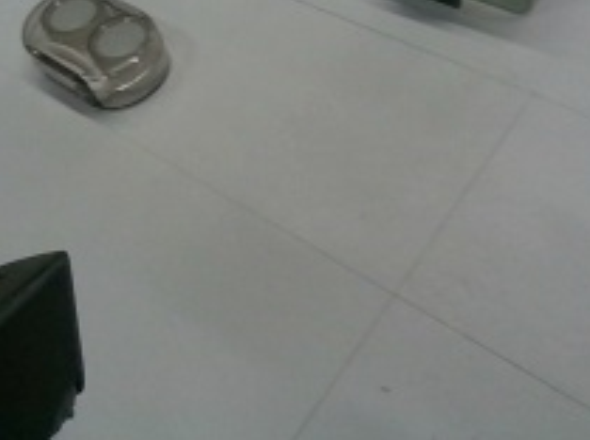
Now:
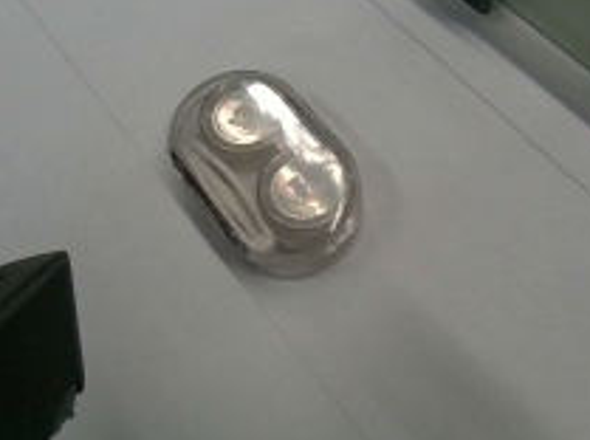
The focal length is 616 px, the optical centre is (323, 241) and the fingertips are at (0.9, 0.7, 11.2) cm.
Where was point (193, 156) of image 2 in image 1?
[44, 46]
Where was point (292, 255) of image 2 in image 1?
[124, 88]
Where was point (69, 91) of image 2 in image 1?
out of view
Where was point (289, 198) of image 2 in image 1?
[112, 47]
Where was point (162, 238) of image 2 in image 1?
[35, 114]
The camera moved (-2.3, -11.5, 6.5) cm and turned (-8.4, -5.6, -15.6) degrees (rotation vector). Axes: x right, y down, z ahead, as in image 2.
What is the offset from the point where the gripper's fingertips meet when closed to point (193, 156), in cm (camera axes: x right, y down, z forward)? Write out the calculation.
Same point in image 1: (44, 46)
Lens distortion: small
Corrected for the turn = (44, 46) rotated by (8.4, 5.6, 15.6) degrees = (173, -113)
Shift in y = -113 − 156 = -269 px
Pixels from centre = -113 − 241 = -354 px
Depth = (focal length × move down − pixels from centre × move ahead) ÷ shift = (616 × (-11.5) − (-354) × 6.5) ÷ (-269) = (-7084 − (-2301)) ÷ (-269) = -4783 ÷ (-269) = 17.8 cm
Right of the camera = (x − centre x) × depth ÷ focal length = (193 − 323) × 17.8 ÷ 616 = -3.8 cm
Down from the camera = (y − centre y) × depth ÷ focal length = (156 − 241) × 17.8 ÷ 616 = -2.5 cm
From the fingertips = (right, down, depth) − fingertips = (-3.8, -2.5, 17.8) − (0.9, 0.7, 11.2) = (-4.7, -3.2, 6.6) cm
Between the fingers? no
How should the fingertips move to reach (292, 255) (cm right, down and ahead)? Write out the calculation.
Same point in image 1: (124, 88)
Lens distortion: small
Corrected for the turn = (124, 88) rotated by (8.4, 5.6, 15.6) degrees = (241, -49)
Shift in y = -49 − 255 = -304 px
Pixels from centre = -49 − 241 = -290 px
Depth = (focal length × move down − pixels from centre × move ahead) ÷ shift = (616 × (-11.5) − (-290) × 6.5) ÷ (-304) = (-7084 − (-1885)) ÷ (-304) = -5199 ÷ (-304) = 17.1 cm
Right of the camera = (x − centre x) × depth ÷ focal length = (292 − 323) × 17.1 ÷ 616 = -0.9 cm
Down from the camera = (y − centre y) × depth ÷ focal length = (255 − 241) × 17.1 ÷ 616 = 0.4 cm
From the fingertips = (right, down, depth) − fingertips = (-0.9, 0.4, 17.1) − (0.9, 0.7, 11.2) = (-1.8, -0.3, 5.9) cm
Between the fingers? no
